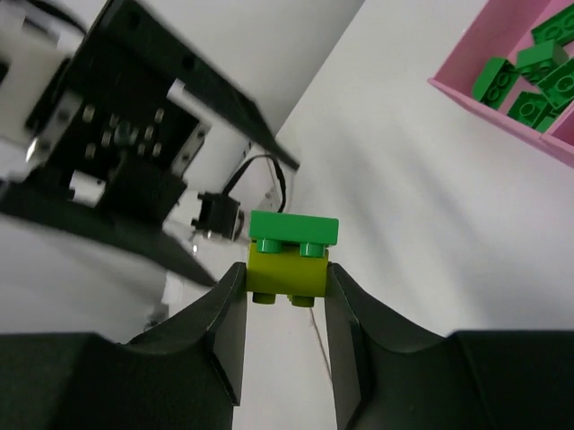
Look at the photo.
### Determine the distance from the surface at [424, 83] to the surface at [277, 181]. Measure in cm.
35.3

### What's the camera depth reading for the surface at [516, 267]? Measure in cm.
32.2

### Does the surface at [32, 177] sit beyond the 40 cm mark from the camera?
nope

